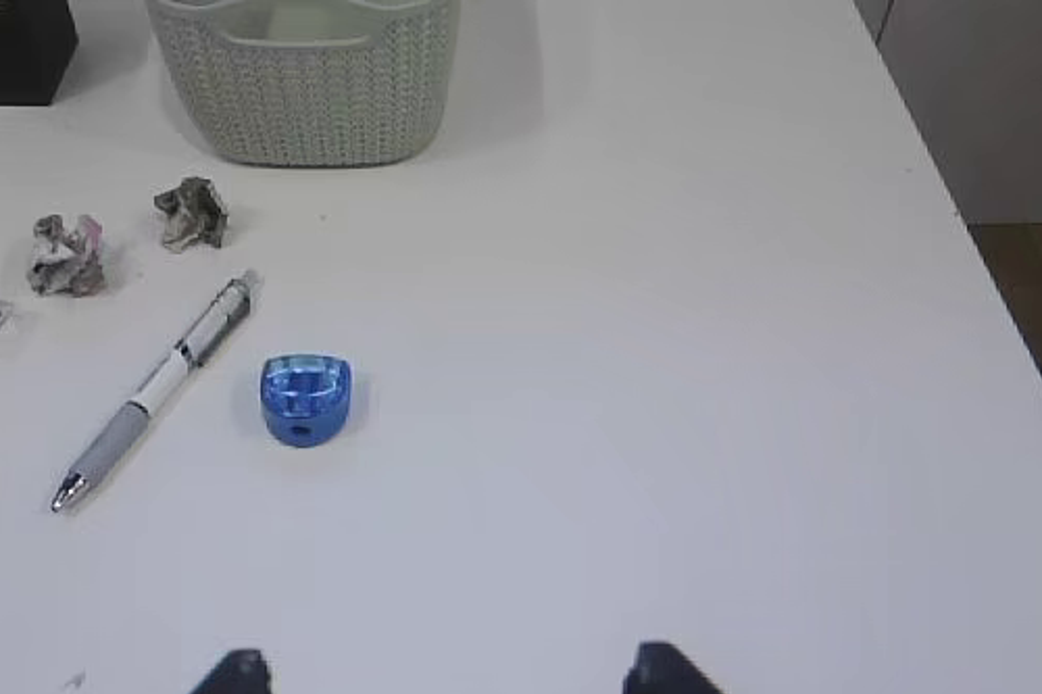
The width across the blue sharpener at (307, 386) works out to 35 millimeters.
